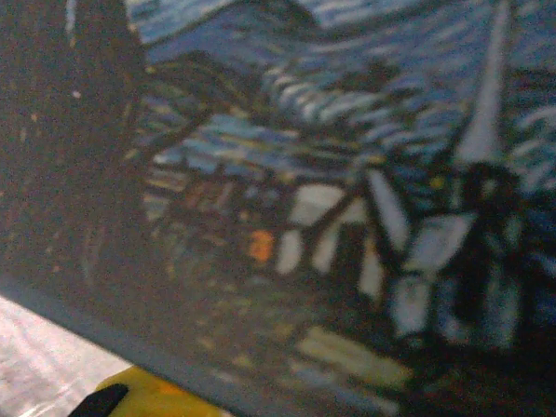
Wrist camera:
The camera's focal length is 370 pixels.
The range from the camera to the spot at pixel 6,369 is 33.3 cm.
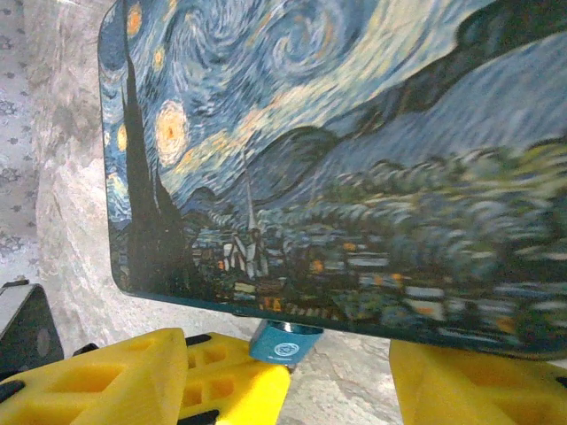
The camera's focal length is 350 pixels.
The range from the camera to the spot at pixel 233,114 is 9.1 cm.
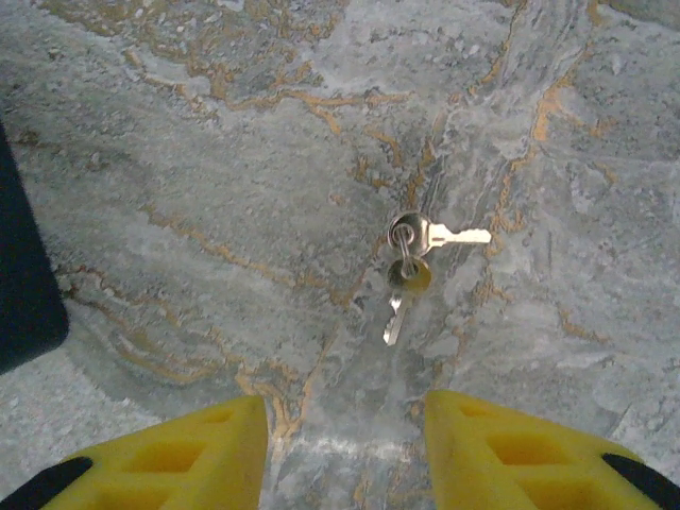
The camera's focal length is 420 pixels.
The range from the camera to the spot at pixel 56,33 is 12.9 cm.
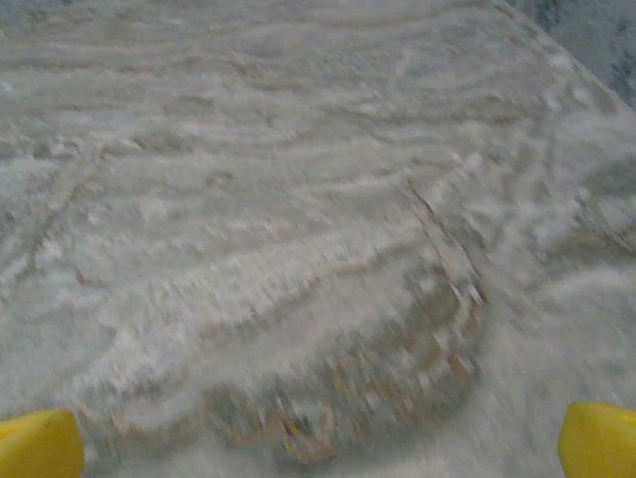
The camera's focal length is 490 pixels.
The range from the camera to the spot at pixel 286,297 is 20.0 cm.
